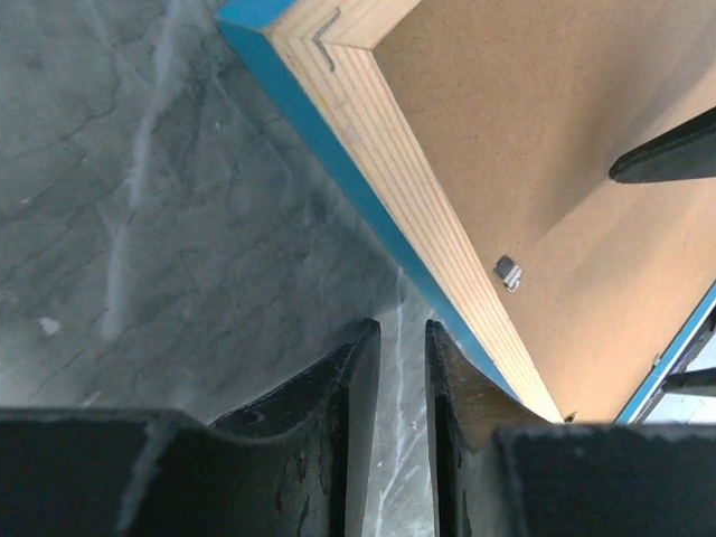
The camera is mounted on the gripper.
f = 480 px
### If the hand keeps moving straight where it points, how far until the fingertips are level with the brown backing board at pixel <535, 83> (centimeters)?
4.8

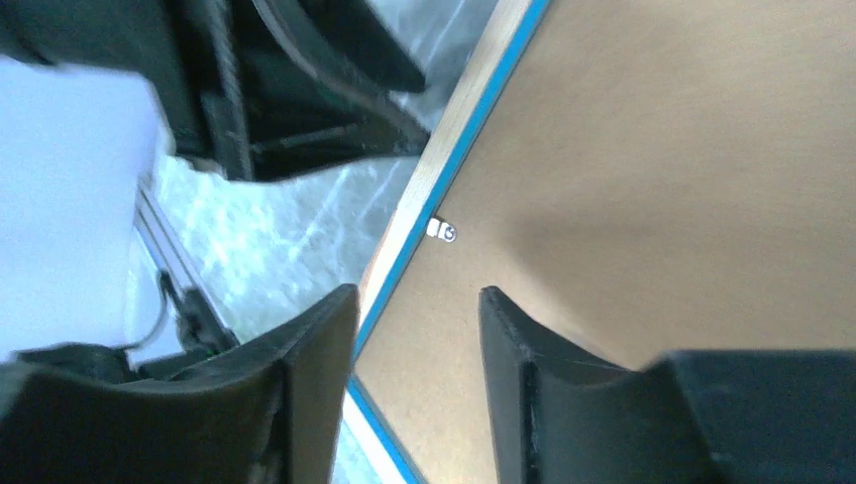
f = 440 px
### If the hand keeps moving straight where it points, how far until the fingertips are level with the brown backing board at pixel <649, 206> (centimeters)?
2.2

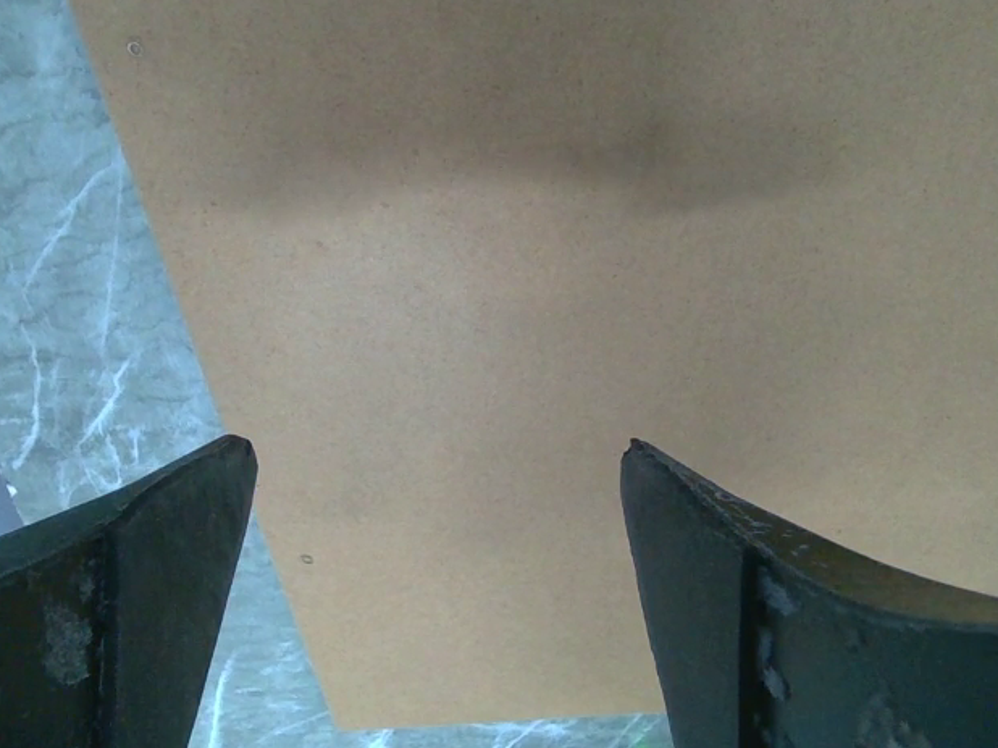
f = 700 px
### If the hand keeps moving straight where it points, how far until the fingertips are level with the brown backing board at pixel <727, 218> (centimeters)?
7.9

